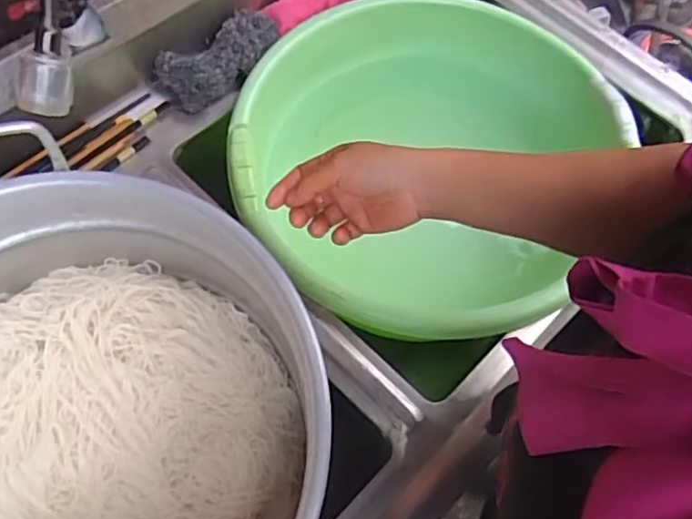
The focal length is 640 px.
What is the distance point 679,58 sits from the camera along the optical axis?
166.1 centimetres

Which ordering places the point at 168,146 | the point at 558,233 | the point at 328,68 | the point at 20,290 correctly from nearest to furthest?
the point at 558,233 < the point at 20,290 < the point at 168,146 < the point at 328,68

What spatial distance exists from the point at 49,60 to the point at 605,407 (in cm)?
47.9

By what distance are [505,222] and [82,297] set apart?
1.420 ft

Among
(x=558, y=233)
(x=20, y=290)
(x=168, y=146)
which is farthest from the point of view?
(x=168, y=146)

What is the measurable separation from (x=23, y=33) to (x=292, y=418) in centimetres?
48.1

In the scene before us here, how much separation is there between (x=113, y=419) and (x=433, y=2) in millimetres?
667

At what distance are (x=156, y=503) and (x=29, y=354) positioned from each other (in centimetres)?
19.2

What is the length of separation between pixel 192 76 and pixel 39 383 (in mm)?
374

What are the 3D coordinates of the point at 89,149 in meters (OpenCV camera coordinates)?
(-0.288, -0.123, 0.721)

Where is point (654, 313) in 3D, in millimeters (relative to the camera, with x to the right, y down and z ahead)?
(94, 17, 193)

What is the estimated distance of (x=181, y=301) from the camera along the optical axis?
681mm

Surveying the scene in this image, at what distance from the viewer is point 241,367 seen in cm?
67.0

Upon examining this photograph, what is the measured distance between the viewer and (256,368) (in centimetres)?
67.9

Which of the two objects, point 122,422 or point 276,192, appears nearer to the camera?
point 276,192

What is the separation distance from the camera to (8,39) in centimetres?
64.3

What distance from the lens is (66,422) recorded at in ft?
1.991

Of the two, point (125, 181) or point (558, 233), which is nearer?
point (558, 233)

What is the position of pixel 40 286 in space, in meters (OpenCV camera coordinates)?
(-0.325, 0.029, 0.680)

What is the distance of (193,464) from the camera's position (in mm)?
633

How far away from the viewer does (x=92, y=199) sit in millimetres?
597

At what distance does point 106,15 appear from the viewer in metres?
0.680

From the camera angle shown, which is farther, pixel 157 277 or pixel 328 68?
pixel 328 68
